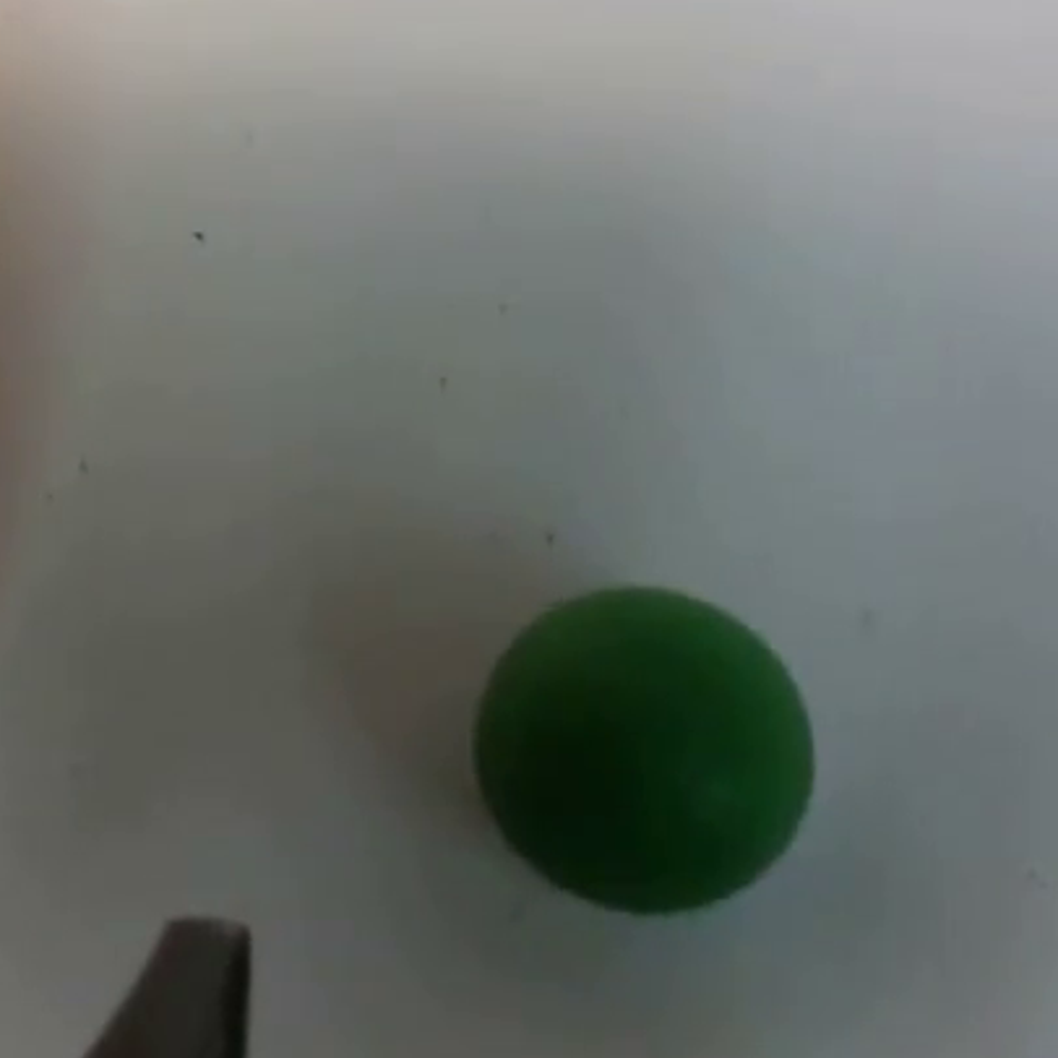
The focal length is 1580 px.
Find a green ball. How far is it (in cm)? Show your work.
Pixel: (639, 733)
Edge pixels: (475, 750), (811, 750)
Apparent size = 811 - 475 = 336 px
True size ≈ 4.3 cm
Distance from the camera = focal length · true size / apparent size = 1580 · 4.3 / 336 = 20.2 cm
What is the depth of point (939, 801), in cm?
23.0
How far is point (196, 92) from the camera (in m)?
0.25
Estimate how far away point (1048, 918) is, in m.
0.23
